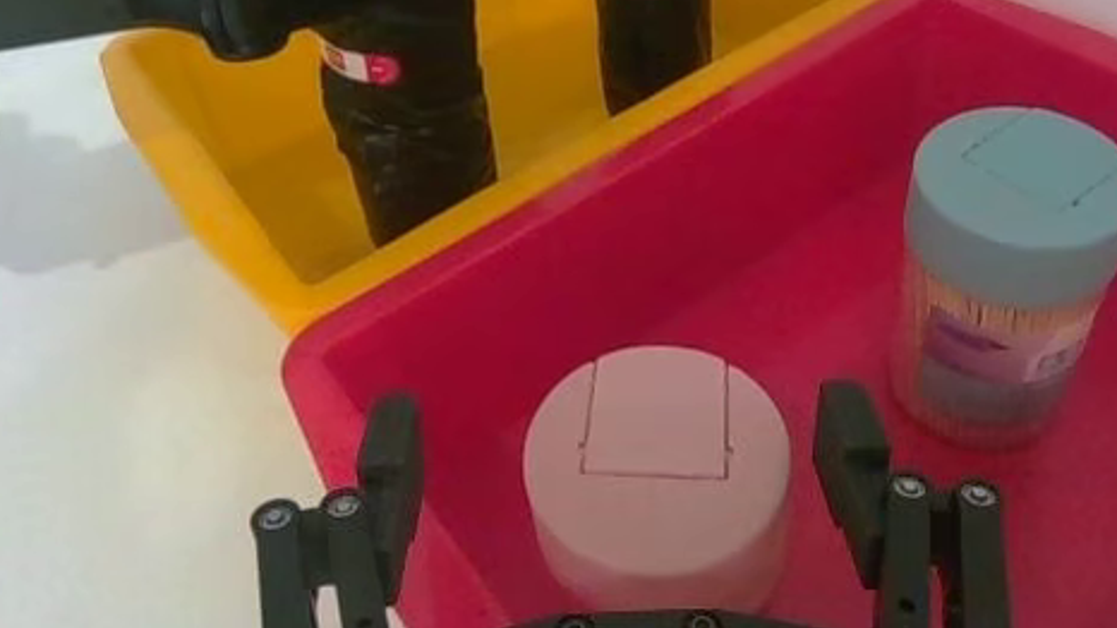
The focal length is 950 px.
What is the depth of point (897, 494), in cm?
14.8
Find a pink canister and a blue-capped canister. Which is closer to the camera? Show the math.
Pink canister: at (655, 497), depth ≈ 16.6 cm
Blue-capped canister: at (1015, 267), depth ≈ 20.3 cm
Comparison: 16.6 < 20.3
Closer: pink canister
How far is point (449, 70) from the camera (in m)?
0.281
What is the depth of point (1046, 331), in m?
0.215
